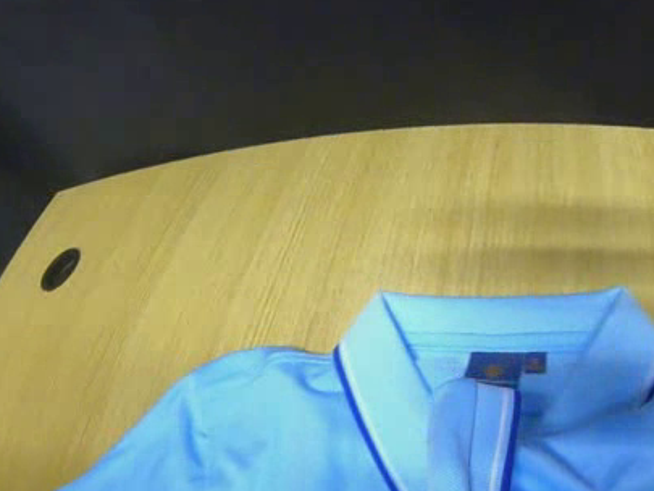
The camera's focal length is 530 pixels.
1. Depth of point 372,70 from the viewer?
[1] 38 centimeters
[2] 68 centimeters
1
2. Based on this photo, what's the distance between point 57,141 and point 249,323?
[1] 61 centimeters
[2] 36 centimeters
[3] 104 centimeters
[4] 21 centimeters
2
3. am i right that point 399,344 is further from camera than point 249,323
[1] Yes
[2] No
2
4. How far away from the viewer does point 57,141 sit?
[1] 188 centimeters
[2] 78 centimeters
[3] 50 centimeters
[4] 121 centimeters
3
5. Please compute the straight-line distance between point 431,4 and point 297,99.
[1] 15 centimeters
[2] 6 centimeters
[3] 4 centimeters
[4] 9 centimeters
1
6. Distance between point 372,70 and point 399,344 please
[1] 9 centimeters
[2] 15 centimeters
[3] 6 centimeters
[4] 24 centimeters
4
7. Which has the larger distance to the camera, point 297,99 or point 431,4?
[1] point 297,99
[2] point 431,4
1
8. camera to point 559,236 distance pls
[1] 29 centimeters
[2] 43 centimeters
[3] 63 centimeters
1
